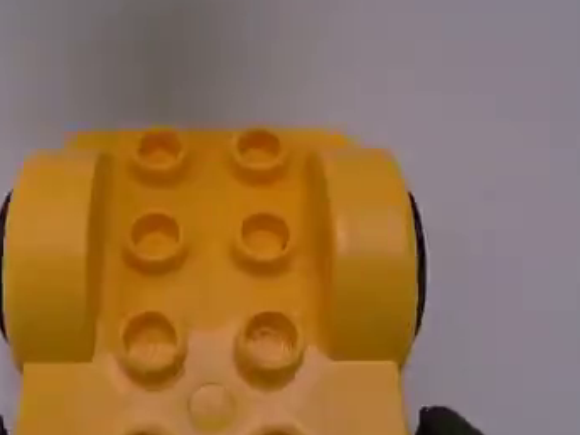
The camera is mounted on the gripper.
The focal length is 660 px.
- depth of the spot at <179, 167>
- About 9.7cm
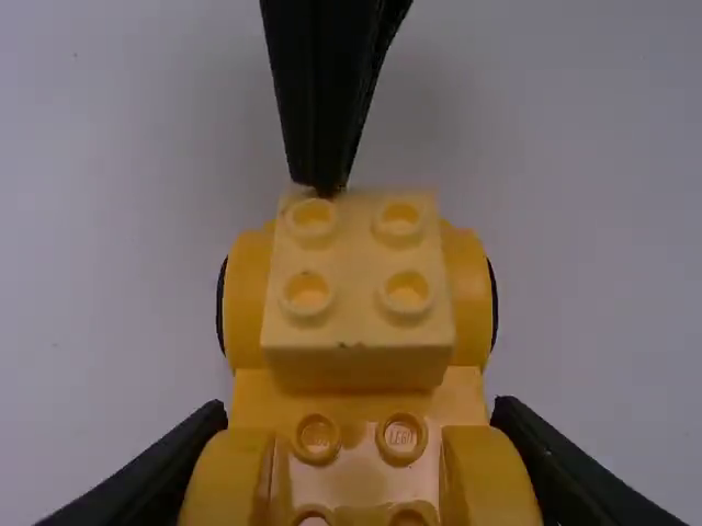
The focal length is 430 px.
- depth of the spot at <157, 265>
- About 12.8cm
